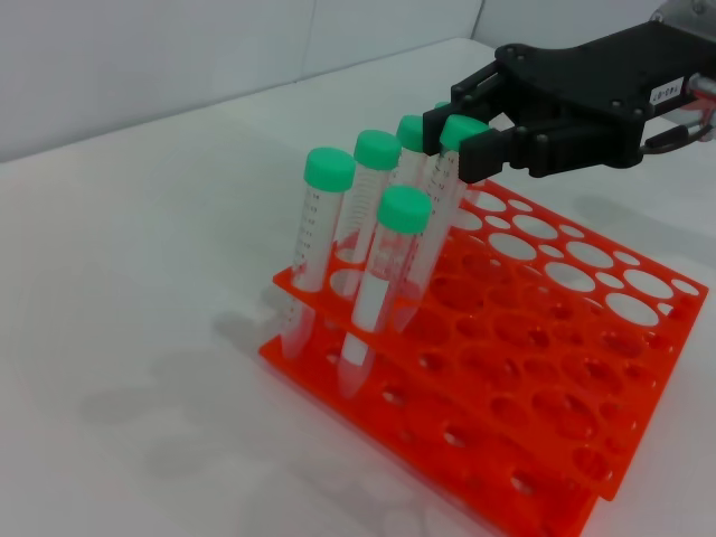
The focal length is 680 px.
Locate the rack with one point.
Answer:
(538,370)

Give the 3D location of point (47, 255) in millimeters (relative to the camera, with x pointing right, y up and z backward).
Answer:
(-162, 9, -367)

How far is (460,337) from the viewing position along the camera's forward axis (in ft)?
1.027

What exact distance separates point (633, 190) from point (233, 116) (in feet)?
1.226

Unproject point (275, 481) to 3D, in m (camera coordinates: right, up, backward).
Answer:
(-0.032, -0.089, -0.289)

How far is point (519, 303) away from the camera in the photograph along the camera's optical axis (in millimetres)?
352

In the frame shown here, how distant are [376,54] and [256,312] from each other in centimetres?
47.1

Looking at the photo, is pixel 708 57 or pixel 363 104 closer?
pixel 708 57

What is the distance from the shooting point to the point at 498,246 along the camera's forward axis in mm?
423

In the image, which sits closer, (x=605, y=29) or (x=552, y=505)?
(x=552, y=505)

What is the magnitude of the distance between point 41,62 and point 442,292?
28.0 cm

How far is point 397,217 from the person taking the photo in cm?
26.8

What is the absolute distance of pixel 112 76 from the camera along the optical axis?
46.7 cm

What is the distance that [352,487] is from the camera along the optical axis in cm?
29.6

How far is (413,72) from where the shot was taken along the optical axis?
0.763m

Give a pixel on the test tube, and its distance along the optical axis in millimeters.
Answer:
(442, 213), 321 millimeters

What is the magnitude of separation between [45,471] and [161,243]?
164 millimetres

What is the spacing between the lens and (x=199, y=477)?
0.281 metres

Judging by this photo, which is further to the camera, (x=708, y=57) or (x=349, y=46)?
(x=349, y=46)
